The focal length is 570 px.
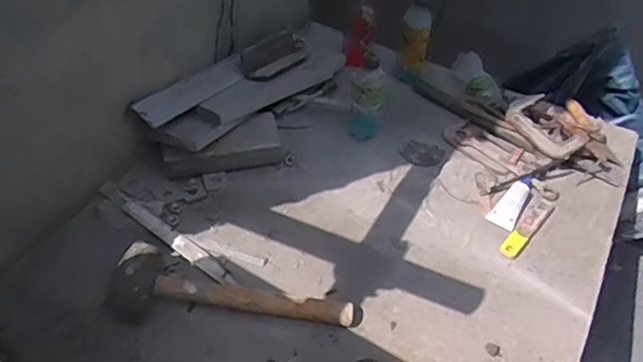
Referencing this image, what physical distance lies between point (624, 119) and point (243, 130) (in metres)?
0.786

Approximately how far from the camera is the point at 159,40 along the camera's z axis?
912mm

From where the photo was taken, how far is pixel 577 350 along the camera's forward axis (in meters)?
0.801

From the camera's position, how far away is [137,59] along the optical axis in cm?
89.3

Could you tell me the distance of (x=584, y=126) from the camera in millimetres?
1082

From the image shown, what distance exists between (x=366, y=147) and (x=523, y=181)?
28.4cm

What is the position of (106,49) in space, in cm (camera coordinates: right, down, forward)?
(-31.3, -19.2, 82.6)

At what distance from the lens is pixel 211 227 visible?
91.1cm

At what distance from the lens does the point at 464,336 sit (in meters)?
0.804

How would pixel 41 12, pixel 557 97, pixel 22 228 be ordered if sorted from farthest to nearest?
pixel 557 97 → pixel 22 228 → pixel 41 12

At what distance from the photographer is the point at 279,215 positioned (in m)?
0.937

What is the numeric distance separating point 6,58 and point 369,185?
1.904 ft

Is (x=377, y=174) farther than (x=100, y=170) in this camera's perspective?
Yes

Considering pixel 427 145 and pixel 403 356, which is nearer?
pixel 403 356

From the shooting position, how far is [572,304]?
0.859 meters

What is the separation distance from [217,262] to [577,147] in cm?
66.7

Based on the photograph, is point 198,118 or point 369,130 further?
point 369,130

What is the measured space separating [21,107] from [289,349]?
0.473 meters

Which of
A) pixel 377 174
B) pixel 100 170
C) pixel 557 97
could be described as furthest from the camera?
pixel 557 97

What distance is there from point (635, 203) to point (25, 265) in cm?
116.7

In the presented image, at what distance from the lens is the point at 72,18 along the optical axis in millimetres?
749

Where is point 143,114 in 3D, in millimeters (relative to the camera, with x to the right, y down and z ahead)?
(-277, -104, 883)

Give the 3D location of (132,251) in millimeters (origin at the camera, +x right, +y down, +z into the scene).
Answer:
(-267, 100, 798)
